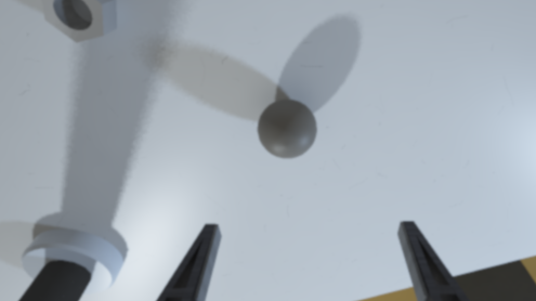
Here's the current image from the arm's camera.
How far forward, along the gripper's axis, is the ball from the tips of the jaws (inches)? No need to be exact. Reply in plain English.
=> 3 inches forward.
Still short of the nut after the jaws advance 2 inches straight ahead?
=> Yes
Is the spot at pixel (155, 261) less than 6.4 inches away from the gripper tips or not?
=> No
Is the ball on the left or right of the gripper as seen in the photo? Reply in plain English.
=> Left!
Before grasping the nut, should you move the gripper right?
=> No
